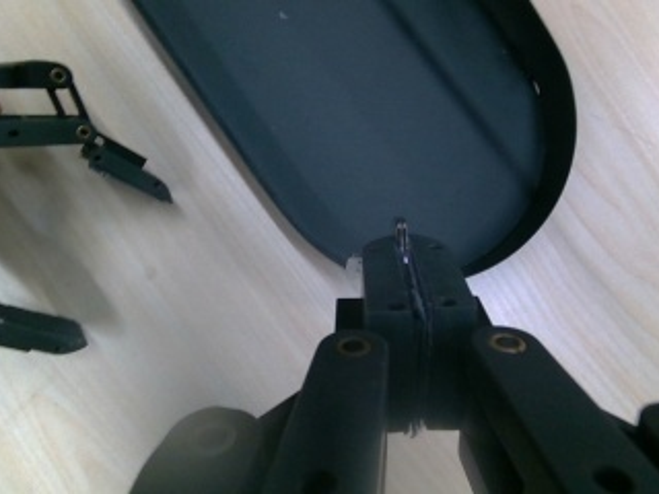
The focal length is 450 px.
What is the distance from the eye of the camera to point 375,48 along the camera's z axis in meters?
0.234

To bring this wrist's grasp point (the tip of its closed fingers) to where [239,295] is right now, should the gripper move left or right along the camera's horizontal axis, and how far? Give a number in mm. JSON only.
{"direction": "left", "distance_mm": 63}

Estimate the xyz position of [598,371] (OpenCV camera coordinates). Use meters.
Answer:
(0.149, 0.069, 0.236)

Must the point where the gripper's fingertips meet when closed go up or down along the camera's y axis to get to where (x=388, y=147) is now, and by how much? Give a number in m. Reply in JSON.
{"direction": "up", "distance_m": 0.059}

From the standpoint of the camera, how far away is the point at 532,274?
0.237 m

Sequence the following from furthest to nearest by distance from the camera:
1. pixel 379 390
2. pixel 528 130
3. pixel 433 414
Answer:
pixel 528 130, pixel 433 414, pixel 379 390

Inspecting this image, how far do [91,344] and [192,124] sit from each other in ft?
0.405

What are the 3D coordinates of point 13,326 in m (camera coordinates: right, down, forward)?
(-0.134, 0.034, 0.199)

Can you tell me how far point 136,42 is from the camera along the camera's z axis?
237mm

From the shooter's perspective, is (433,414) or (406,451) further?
(406,451)

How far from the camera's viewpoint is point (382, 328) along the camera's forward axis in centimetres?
8.1

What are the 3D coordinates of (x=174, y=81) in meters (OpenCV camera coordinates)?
(-0.080, -0.086, 0.236)

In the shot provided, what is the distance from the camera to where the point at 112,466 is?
234 mm

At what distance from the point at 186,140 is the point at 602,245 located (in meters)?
0.231

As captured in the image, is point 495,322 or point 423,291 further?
point 495,322

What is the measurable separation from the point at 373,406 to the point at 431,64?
0.216 m

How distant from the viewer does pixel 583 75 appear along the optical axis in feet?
0.779

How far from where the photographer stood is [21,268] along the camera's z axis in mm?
236

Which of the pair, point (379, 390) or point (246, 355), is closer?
point (379, 390)

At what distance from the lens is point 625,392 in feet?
0.775

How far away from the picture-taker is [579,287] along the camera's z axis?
0.777 ft

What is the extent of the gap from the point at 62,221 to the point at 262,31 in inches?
5.54

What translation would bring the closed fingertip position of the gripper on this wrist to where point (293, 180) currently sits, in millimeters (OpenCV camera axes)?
(-35, -41, 123)

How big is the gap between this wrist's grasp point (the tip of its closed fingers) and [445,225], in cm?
13.2

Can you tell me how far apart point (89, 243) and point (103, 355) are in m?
0.057

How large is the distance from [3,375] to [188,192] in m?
0.129

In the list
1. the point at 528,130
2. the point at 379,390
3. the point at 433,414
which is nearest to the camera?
the point at 379,390
